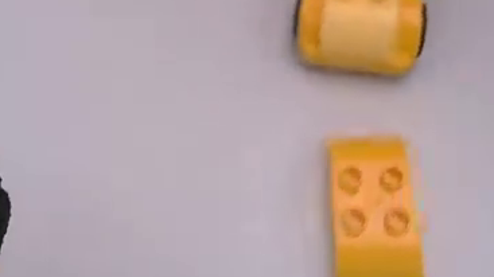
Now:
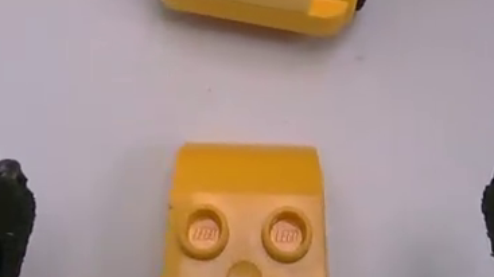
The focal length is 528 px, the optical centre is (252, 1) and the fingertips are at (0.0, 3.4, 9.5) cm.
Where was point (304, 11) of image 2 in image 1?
[388, 62]
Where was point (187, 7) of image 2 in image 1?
[320, 62]
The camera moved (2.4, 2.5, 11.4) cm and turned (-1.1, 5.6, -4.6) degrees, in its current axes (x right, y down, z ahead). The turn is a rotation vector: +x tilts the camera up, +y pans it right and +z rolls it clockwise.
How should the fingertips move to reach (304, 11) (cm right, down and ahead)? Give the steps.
In image 1: (388, 62)
Lens distortion: small
Without the rotation = (388, 62) rotated by (1.1, -5.6, 4.6) degrees = (329, 59)
Disparity in y = 59 - 11 = 48 px
Pixels from centre = 59 - 1 = 58 px
Depth = (focal length · move down - pixels from centre · move ahead) / disparity = (528 · 2.5 - 58 · 11.4) / 48 = (1320 - 661.2) / 48 = 658.8 / 48 = 13.7 cm
Right of the camera = (x - centre x) · depth / focal length = (304 - 252) · 13.7 / 528 = 1.3 cm
Down from the camera = (y - centre y) · depth / focal length = (11 - 1) · 13.7 / 528 = 0.3 cm
Offset = (right, down, depth) - fingertips = (1.3, 0.3, 13.7) - (0.0, 3.4, 9.5) = (1.3, -3.1, 4.2) cm
Between the fingers? no
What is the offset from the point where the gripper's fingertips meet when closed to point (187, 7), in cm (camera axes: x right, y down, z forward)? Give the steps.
In image 1: (320, 62)
Lens distortion: small
Without the rotation = (320, 62) rotated by (1.1, -5.6, 4.6) degrees = (263, 54)
Disparity in x = 263 - 187 = 76 px
Pixels from centre = 263 - 252 = 11 px
Depth = (focal length · move right - pixels from centre · move ahead) / disparity = (528 · 2.4 - 11 · 11.4) / 76 = (1267.2 - 125.4) / 76 = 1141.8 / 76 = 15.0 cm
Right of the camera = (x - centre x) · depth / focal length = (187 - 252) · 15.0 / 528 = -1.8 cm
Down from the camera = (y - centre y) · depth / focal length = (7 - 1) · 15.0 / 528 = 0.2 cm
Offset = (right, down, depth) - fingertips = (-1.8, 0.2, 15.0) - (0.0, 3.4, 9.5) = (-1.8, -3.2, 5.5) cm
Between the fingers? no
